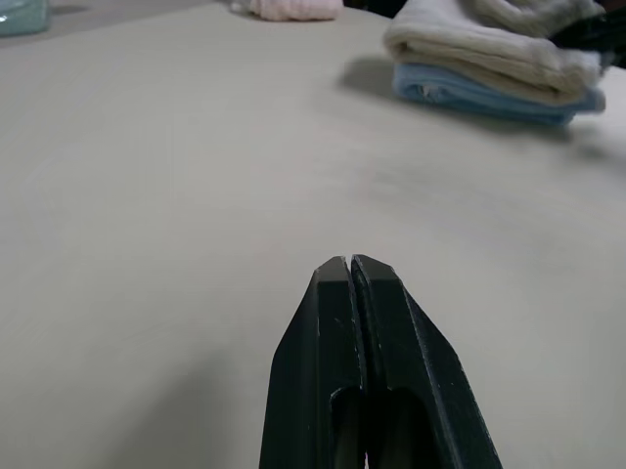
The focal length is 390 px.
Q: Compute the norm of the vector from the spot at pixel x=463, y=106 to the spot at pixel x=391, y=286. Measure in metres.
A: 0.312
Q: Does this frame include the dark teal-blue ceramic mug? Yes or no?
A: no
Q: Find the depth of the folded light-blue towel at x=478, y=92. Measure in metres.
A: 0.329
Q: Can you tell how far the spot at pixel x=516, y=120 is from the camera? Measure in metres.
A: 0.331
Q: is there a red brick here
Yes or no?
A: no
